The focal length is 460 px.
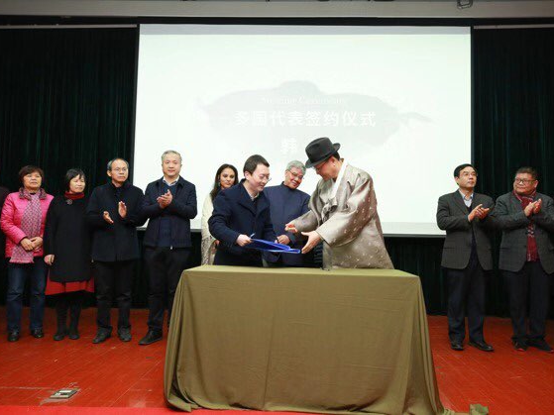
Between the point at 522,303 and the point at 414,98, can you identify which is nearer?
the point at 522,303

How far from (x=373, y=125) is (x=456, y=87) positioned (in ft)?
3.32

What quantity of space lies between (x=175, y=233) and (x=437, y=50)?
3.51 m

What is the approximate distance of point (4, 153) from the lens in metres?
6.02

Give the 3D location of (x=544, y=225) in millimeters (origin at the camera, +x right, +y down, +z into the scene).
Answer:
(2211, 147, 3753)

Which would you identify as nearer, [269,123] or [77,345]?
[77,345]

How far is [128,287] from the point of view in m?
3.99

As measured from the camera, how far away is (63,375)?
298cm

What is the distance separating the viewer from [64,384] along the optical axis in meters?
2.82

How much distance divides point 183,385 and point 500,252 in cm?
293

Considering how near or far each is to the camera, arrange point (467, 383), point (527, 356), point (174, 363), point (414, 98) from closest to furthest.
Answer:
point (174, 363)
point (467, 383)
point (527, 356)
point (414, 98)

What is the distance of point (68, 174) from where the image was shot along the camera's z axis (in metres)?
3.95

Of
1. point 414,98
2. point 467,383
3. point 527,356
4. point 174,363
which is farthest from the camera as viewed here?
point 414,98

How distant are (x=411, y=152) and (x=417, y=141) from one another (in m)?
0.14

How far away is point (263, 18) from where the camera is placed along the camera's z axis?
5.18 m

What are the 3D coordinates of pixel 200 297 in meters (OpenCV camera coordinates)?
(-0.40, 0.47, 2.40)

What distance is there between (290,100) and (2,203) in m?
3.04

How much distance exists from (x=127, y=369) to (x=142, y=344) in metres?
0.70

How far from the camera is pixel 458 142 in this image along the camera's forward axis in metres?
5.02

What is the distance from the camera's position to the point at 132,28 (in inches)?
232

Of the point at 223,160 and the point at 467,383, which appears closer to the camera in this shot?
the point at 467,383

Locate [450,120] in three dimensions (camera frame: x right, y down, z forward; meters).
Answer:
(1.92, -0.97, 5.04)

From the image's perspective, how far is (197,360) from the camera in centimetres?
240
